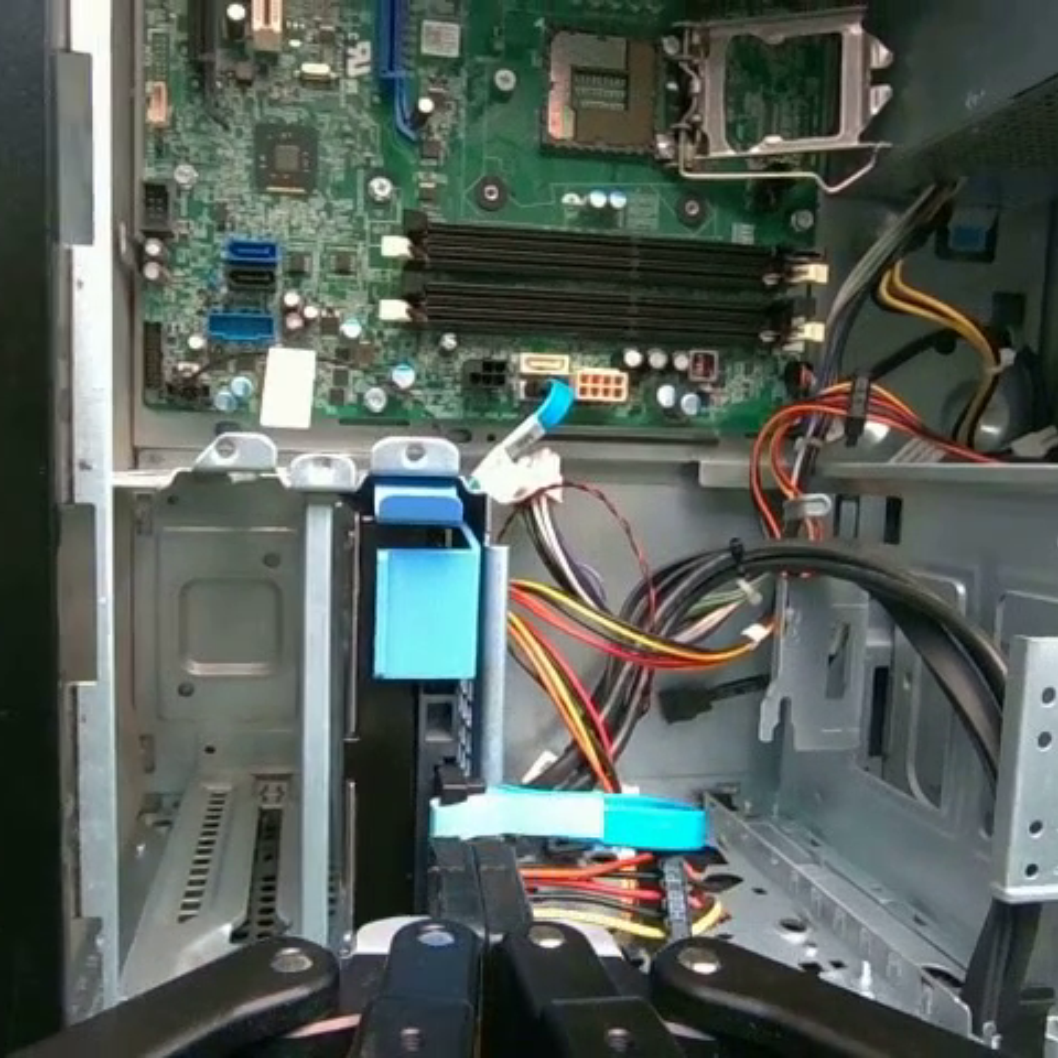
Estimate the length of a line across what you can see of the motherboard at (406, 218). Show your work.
True size ≈ 24.3 cm
Edge pixels: (142, 218), (814, 218)
Apparent size = 814 − 142 = 672 px
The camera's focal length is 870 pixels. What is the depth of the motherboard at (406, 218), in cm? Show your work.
Distance = focal length × true size / apparent size = 870 × 24.3 / 672 = 31.5 cm
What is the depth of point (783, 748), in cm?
35.1
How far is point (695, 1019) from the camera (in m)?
0.10
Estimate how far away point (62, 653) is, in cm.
15.3
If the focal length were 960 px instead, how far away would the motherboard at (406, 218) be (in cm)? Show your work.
Distance = focal length × true size / apparent size = 960 × 24.3 / 672 = 34.7 cm
